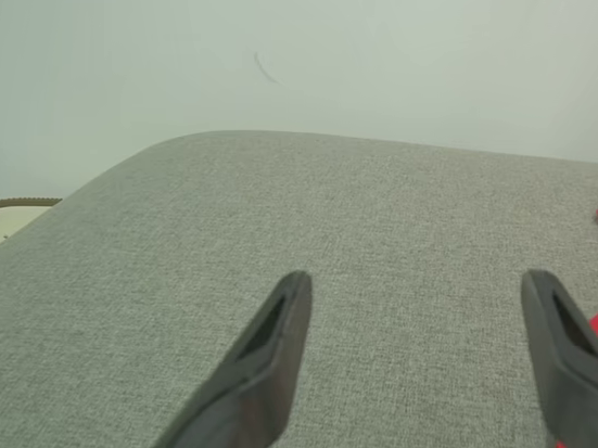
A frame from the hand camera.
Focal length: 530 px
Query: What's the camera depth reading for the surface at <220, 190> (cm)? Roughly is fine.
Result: 39 cm
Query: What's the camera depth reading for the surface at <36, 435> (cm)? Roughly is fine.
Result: 23 cm
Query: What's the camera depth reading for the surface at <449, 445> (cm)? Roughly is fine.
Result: 19 cm
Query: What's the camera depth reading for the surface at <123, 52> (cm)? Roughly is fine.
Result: 69 cm
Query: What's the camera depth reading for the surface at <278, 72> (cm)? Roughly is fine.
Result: 64 cm
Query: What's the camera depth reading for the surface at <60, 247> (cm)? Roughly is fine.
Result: 35 cm
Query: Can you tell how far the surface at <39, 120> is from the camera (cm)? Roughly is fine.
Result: 77 cm
